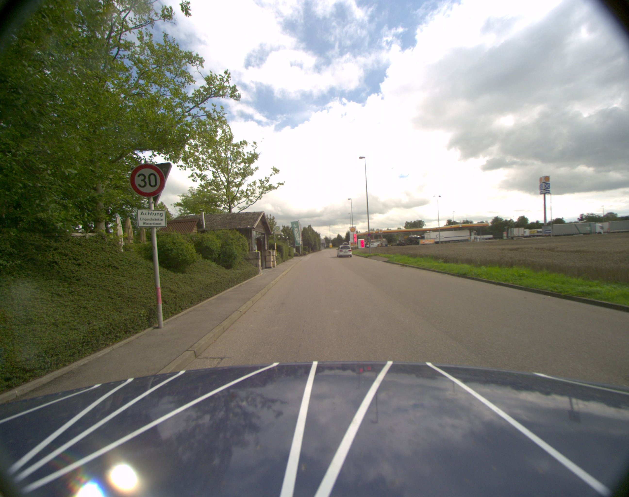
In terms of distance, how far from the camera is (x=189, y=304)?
5.28m

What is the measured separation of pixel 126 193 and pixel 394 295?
23.2 ft

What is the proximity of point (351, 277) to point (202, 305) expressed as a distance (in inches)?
285

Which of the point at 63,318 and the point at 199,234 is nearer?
the point at 63,318

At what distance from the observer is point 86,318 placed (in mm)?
3289

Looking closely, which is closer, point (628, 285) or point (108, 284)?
point (108, 284)

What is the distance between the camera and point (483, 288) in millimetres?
7583

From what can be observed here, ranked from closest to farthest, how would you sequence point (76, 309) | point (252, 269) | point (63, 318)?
point (63, 318) < point (76, 309) < point (252, 269)

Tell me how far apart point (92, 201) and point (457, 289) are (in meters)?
10.4

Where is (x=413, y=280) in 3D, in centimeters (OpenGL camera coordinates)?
(423, -130, -958)

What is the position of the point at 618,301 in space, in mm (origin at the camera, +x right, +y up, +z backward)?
(6855, -1142, -5008)

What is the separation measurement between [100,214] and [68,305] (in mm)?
2582

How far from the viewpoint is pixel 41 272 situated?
3635 millimetres

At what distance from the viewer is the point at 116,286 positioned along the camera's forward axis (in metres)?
4.26

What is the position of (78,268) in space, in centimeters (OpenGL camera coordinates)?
(-440, -32, -409)

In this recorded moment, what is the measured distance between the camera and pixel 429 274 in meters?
11.3

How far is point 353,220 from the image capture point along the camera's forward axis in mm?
51082

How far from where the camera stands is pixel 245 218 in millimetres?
13527

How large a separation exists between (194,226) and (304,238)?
136 ft

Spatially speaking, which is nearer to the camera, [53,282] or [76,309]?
[76,309]

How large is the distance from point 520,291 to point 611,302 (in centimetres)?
182

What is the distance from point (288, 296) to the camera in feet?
25.1

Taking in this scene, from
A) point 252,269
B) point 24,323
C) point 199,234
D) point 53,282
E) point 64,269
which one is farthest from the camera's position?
point 252,269
